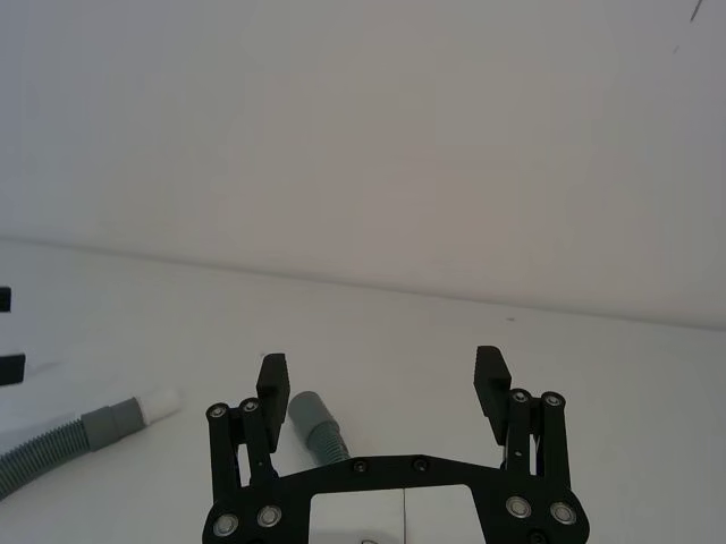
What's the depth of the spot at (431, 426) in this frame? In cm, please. 38
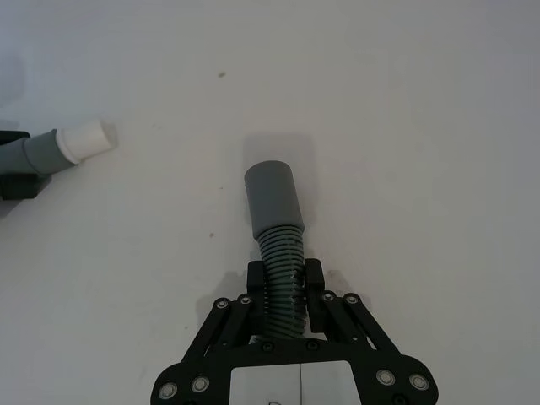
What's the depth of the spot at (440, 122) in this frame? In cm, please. 23
